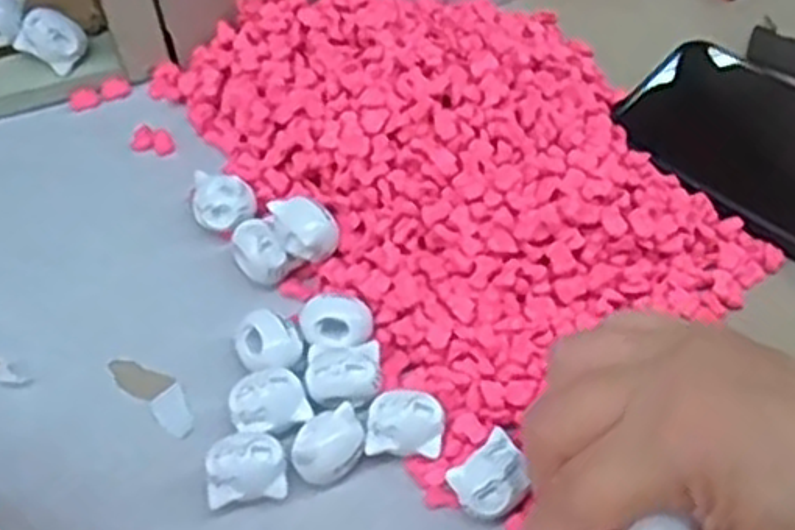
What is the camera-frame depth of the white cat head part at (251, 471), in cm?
33.3
